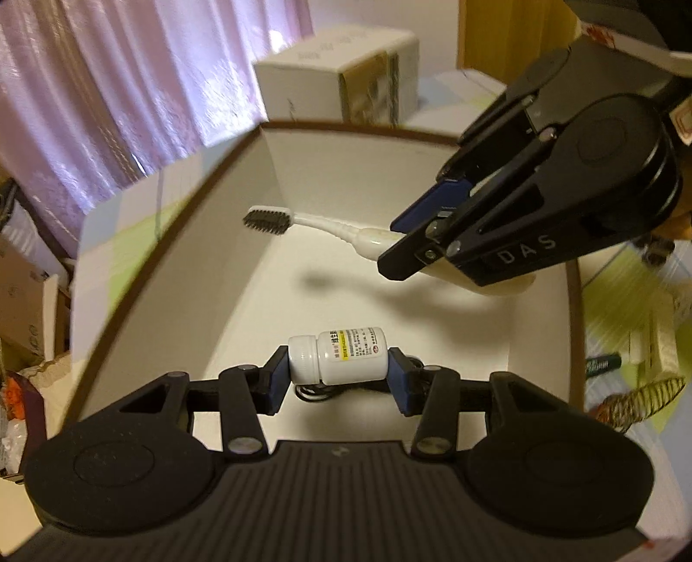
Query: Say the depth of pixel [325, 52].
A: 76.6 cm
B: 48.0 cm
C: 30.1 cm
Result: C
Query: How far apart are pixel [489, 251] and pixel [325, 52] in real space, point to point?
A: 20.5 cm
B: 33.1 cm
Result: B
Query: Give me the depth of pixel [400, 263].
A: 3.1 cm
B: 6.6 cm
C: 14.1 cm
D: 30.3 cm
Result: C
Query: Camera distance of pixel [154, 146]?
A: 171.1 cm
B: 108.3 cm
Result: B
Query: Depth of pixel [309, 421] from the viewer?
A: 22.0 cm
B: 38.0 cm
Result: A
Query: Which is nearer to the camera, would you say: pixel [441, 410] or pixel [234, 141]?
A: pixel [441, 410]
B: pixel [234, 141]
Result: A
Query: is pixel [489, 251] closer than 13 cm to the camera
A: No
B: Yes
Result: B
